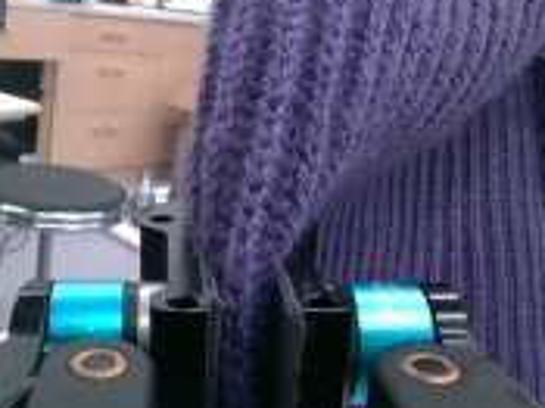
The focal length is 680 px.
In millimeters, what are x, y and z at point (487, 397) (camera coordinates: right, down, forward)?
(21, 19, 71)

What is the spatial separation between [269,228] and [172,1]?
3825 millimetres

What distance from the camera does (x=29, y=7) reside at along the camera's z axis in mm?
2609

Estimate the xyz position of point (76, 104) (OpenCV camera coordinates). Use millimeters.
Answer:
(-881, -449, 2953)

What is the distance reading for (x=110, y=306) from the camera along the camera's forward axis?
85 mm

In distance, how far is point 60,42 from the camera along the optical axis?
2.775 meters

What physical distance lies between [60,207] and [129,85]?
2.064 meters

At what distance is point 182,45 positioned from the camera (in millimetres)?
3351

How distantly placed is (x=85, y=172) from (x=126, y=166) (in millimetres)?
1912

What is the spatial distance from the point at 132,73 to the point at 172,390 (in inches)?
125.96

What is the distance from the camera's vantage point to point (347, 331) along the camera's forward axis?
0.085 m

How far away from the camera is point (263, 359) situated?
3.66 inches

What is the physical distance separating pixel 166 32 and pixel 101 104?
497 mm

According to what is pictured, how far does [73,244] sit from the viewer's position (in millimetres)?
2497

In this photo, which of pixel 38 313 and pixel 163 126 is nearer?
pixel 38 313

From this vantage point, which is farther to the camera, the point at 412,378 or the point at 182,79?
the point at 182,79

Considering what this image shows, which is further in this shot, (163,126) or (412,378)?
(163,126)

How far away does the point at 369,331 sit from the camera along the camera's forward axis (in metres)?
0.084

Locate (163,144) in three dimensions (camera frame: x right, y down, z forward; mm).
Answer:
(-565, -304, 3442)

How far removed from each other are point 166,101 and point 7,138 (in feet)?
2.799

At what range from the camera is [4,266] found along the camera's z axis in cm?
221.5
